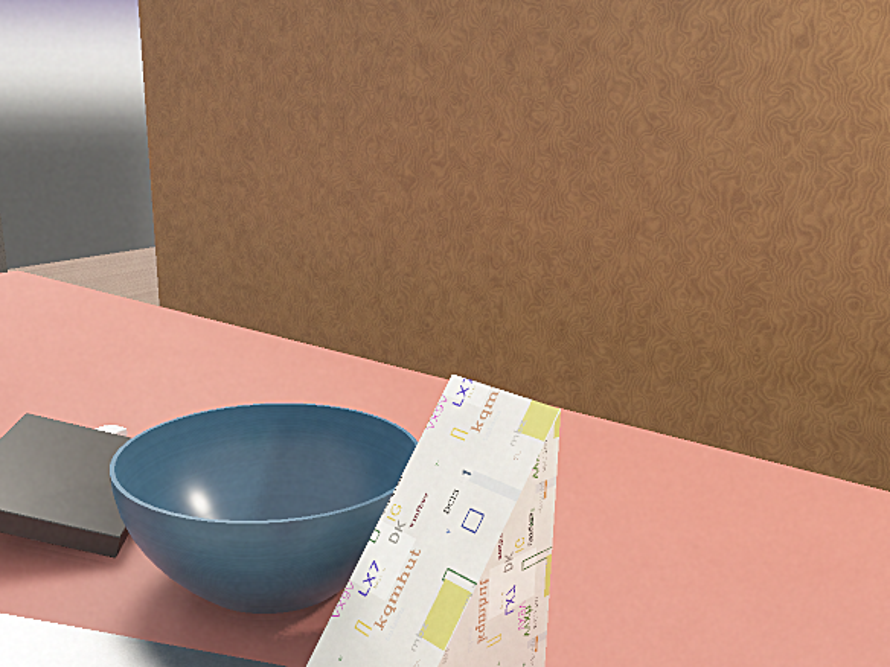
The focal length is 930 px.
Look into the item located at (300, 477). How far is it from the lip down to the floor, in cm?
5.5
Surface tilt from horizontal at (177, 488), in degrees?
61
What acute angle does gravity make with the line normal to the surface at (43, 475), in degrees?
15
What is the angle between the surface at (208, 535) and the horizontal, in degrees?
86
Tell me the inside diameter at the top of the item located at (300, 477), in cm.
13.8
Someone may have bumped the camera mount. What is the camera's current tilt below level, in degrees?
15
